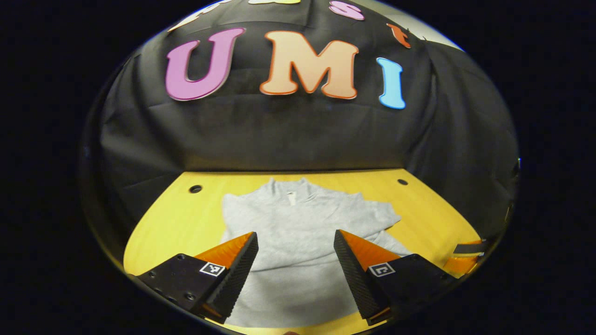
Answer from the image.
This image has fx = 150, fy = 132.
### Is the gap between the camera and the spot at column 221, row 260 smaller than 0.049 m?
No.

### If you measured from the camera, how much farther would the spot at column 265, row 84 be than the spot at column 199, row 250?
Approximately 0.162 m.

### Is the spot at column 288, row 186 nearer the camera than the spot at column 303, row 224 is?
No.

### How far back from the lens is the spot at column 367, row 107?
Approximately 0.450 m.

